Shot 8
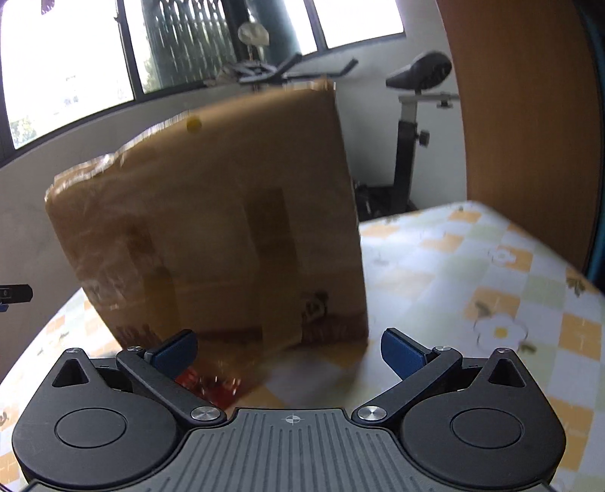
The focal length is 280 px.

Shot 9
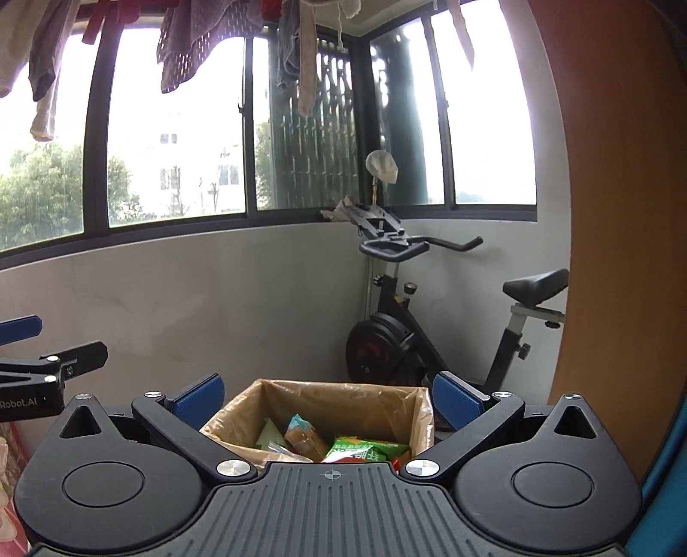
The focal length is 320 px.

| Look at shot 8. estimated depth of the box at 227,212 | 19.3 cm |
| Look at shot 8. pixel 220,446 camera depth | 4.7 cm |
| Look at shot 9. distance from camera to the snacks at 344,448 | 44.0 cm |
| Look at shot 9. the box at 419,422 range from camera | 42.2 cm |
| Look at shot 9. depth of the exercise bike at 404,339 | 129.7 cm |
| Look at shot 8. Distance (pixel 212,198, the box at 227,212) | 1.5 cm |
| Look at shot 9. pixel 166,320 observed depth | 117.6 cm |
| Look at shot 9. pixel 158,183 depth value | 120.9 cm |
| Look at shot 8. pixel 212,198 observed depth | 18.7 cm |
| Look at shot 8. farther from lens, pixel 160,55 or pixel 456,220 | pixel 160,55 |
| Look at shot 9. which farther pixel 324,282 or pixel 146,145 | pixel 324,282 |
